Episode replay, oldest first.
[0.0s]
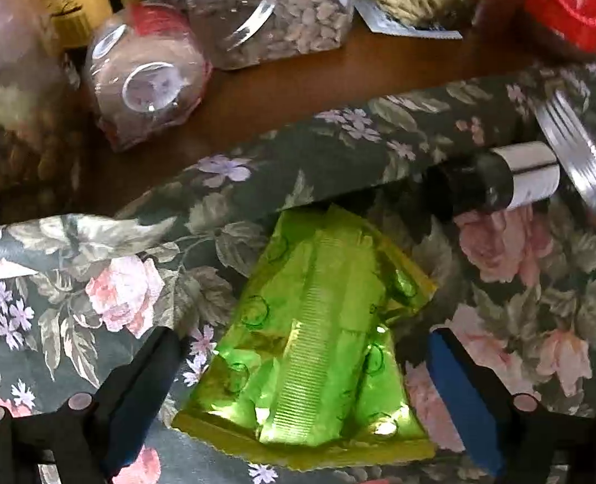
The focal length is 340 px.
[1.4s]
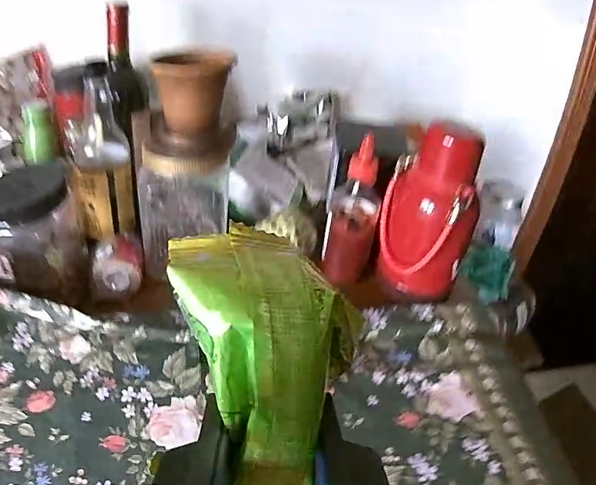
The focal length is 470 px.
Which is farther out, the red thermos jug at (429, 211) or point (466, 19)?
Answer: Point (466, 19) is more distant.
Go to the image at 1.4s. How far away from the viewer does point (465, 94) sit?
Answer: Approximately 77.3cm.
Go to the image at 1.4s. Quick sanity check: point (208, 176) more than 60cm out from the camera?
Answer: nope
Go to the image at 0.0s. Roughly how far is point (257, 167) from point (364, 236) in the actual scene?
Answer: The distance is about 4.1cm.
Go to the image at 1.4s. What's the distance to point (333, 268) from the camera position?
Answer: 54.5cm from the camera.
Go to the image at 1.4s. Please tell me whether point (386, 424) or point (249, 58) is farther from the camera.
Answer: Point (249, 58) is the more distant one.
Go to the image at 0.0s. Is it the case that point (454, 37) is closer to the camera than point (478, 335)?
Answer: nope
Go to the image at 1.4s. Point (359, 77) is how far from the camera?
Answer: Somewhere near 73.3cm.
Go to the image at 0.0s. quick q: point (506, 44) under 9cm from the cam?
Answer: nope
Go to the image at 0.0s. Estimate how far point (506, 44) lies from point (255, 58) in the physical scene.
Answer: 20.0cm
